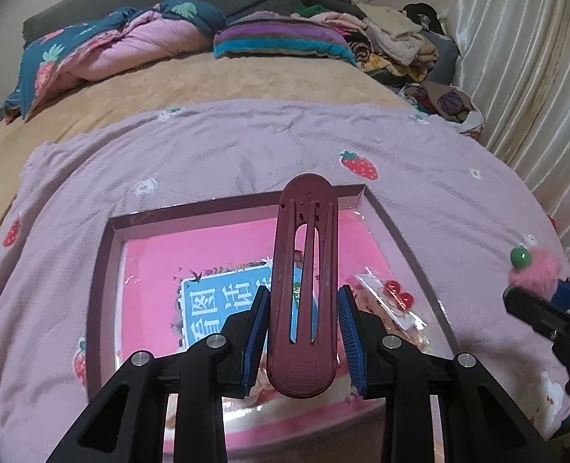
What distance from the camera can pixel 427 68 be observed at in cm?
128.6

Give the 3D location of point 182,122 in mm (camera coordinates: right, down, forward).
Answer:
(-190, -199, 408)

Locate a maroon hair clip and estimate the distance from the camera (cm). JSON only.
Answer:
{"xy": [305, 283], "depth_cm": 11.8}

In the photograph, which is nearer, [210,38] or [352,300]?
[352,300]

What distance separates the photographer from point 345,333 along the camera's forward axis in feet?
0.31

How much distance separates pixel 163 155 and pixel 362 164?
310 mm

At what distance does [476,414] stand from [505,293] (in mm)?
98

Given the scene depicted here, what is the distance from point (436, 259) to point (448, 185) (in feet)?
0.59

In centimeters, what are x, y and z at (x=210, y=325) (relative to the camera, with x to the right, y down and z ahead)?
(-6.5, 8.1, 20.4)

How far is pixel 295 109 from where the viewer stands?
482 mm

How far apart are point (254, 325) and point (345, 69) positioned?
101.6 cm

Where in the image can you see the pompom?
[536, 269]

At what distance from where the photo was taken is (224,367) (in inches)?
2.78

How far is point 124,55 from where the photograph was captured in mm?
670

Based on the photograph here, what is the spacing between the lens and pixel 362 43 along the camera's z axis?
116.4 cm

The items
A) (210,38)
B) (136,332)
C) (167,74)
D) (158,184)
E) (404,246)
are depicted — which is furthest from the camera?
(210,38)

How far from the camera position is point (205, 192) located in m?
0.30

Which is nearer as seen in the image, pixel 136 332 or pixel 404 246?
pixel 136 332

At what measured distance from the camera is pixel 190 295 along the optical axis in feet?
0.73

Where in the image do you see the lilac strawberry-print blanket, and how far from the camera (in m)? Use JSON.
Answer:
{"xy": [219, 155], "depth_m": 0.355}
